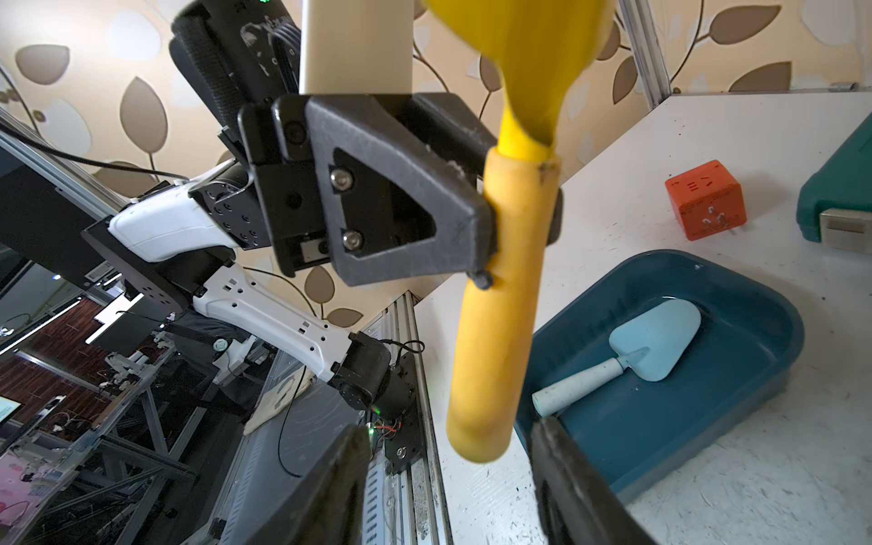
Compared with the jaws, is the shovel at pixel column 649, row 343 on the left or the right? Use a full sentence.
To bring the tool in line with the shovel at pixel column 649, row 343, nudge it right.
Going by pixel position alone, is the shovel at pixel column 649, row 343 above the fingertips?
Yes.
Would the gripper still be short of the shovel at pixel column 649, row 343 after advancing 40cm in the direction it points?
no
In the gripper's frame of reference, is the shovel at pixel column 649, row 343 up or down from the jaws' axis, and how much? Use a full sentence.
The up/down move of the end effector in its own frame that lines it up with the shovel at pixel column 649, row 343 is 12.9cm down.
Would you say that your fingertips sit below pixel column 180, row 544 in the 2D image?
No.
